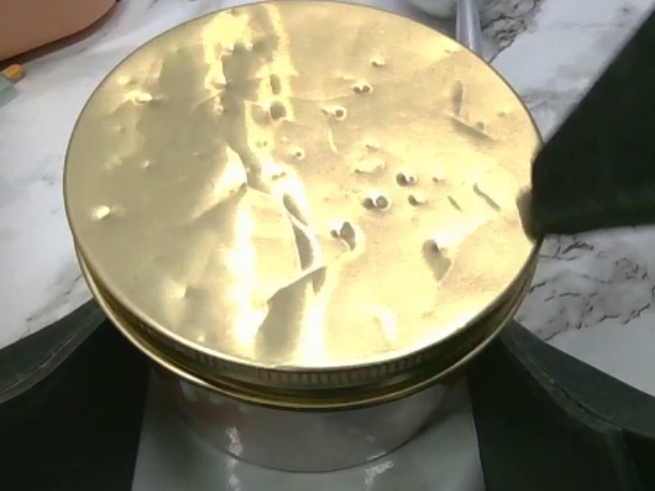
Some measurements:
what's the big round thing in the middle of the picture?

it's a gold-coloured metal lid on a clear container.

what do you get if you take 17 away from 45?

it's 28

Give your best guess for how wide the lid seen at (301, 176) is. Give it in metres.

0.072

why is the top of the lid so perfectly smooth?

it isn't smooth, it's covered in dents and creases.

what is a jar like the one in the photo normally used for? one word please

storage

